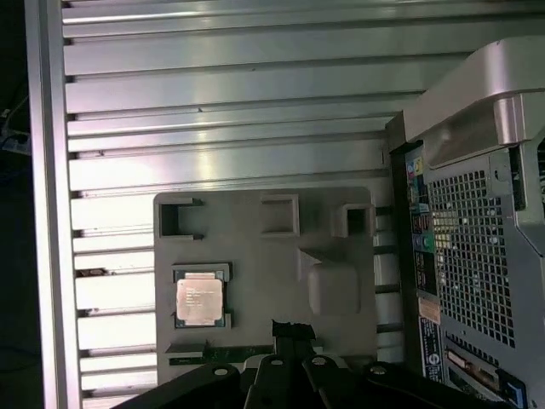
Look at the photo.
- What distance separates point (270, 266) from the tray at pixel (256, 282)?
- 2.1 cm or so.
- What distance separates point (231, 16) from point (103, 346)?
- 36.1 cm or so.
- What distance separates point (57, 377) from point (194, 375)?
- 31.0 cm or so.
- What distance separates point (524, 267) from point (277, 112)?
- 24.7 cm or so.
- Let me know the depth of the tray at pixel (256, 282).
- 33.3 cm or so.
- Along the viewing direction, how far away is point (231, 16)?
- Depth: 35.0 cm.
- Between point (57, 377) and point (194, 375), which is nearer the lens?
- That would be point (194, 375).
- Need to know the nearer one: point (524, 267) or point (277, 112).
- I'd say point (524, 267).
